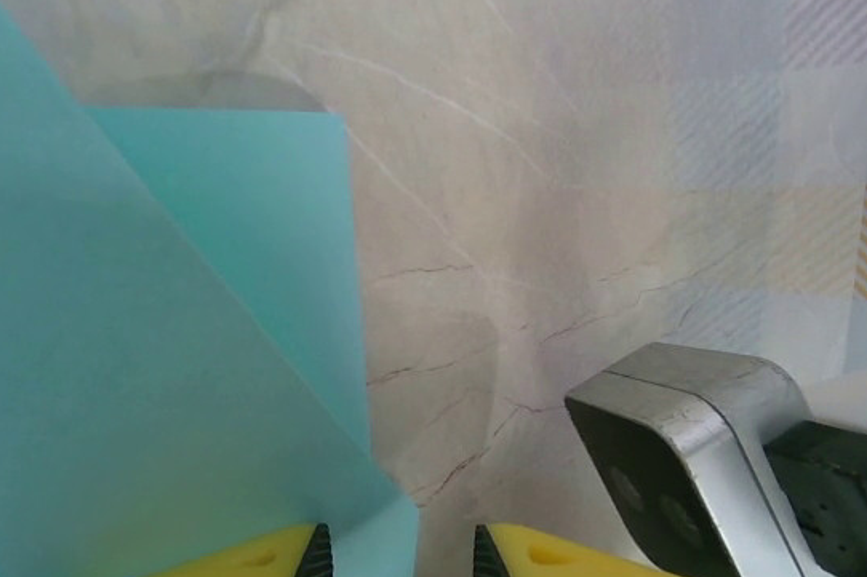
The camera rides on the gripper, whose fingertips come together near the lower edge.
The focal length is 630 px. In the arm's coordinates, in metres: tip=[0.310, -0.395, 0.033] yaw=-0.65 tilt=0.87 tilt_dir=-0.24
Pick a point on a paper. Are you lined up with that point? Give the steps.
Paper: at (111, 416)
Going straight down, the gripper lands at: (346, 531)
Error right in the image: about -0.036 m
Error up in the image: about 0.027 m
Image right, in the arm's axes = (cos(yaw), sin(yaw)) = (cos(-0.65), sin(-0.65)) = (0.796, -0.605)
Image up, in the arm's axes = (-sin(yaw), cos(yaw)) = (0.605, 0.796)
Move = error right * image right + error up * image up = -0.036 * (0.796, -0.605) + 0.027 * (0.605, 0.796) = (-0.012, 0.043) m
Target = tip + move = (0.310, -0.395) + (-0.012, 0.043) = (0.298, -0.352) m
Length of the move = sqrt((-0.012)^2 + 0.043^2) = 0.045 m
Lined up (within 0.02 m)? 0.045 >= 0.02, so no
